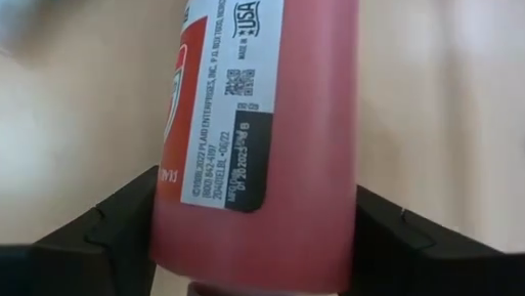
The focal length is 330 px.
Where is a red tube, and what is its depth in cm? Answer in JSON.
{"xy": [266, 243], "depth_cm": 6.4}
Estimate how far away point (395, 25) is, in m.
0.144
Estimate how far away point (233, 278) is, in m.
0.063
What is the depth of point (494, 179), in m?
0.148
